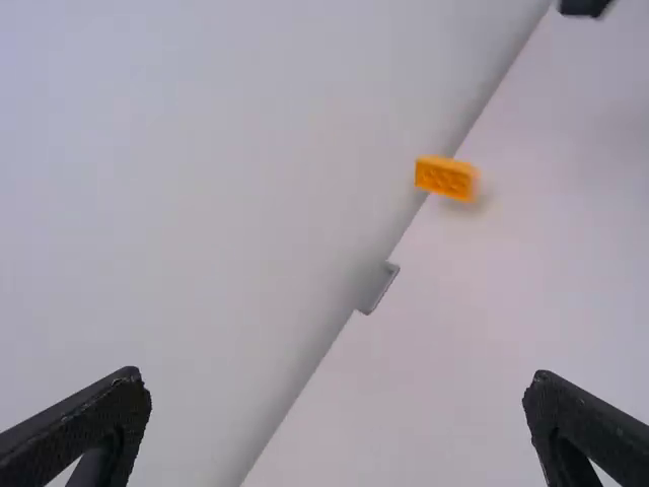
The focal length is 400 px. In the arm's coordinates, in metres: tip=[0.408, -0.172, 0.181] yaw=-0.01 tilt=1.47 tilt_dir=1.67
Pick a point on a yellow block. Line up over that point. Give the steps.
Yellow block: pixel (451, 178)
Going straight down, the gripper lands: below the image
Offset right in the image ≈ 0.018 m
Offset up in the image ≈ 0.335 m
Image right, in the arm's axes = (cos(yaw), sin(yaw)) = (cos(-0.01), sin(-0.01)) = (1.000, -0.010)
Image up, in the arm's axes = (-sin(yaw), cos(yaw)) = (0.010, 1.000)
Move = offset right × image right + offset up × image up = 0.018 × (1.000, -0.010) + 0.335 × (0.010, 1.000) = (0.021, 0.335) m
Target = tip + move = (0.408, -0.172) + (0.021, 0.335) = (0.429, 0.163) m
Length of the move = √(0.021² + 0.335²) = 0.336 m
Lined up already (within 0.02 m)? 0.336 ≥ 0.02, so no
